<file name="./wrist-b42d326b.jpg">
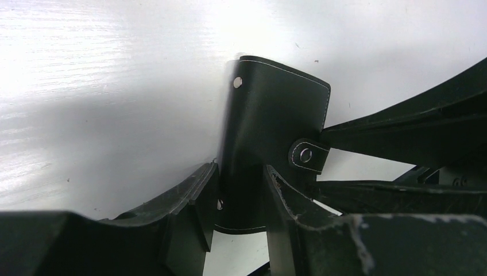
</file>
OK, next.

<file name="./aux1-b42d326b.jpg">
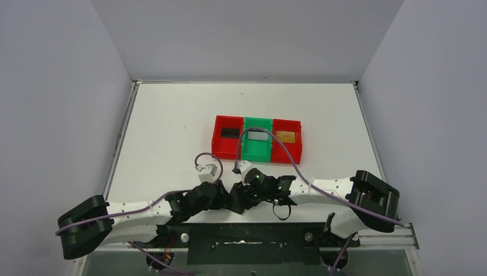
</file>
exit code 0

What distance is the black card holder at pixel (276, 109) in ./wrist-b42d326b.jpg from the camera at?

6.2 inches from the camera.

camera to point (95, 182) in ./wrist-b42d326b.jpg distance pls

Somewhere near 4.7 inches.

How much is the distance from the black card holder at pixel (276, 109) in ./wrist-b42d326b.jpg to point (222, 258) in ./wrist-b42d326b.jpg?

Close to 4.2 inches.

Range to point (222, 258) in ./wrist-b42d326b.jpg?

Approximately 6.7 inches.

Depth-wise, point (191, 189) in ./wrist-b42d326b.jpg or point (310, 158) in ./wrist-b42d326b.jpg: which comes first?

That would be point (191, 189) in ./wrist-b42d326b.jpg.

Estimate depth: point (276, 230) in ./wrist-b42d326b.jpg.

I'd say 3.0 inches.

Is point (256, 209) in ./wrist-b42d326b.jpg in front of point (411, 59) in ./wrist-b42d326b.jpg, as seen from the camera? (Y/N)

Y.

